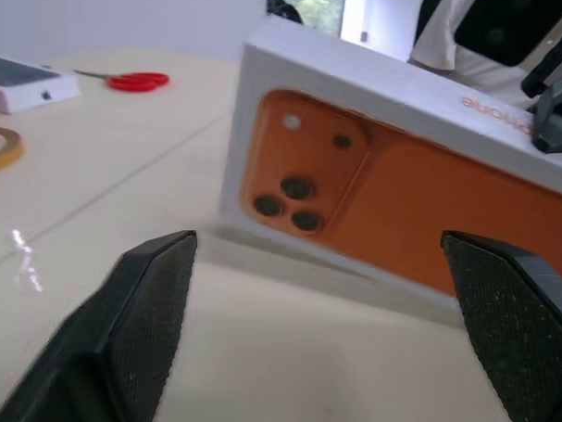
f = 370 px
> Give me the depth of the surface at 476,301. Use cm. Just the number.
8.5
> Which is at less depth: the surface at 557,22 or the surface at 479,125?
surface at 479,125
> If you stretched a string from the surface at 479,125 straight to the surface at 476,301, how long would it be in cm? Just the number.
9.6
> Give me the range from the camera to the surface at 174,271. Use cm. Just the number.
8.7
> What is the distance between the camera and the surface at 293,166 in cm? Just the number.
18.8
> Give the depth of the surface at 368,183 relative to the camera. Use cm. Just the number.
17.8
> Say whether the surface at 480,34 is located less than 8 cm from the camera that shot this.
no
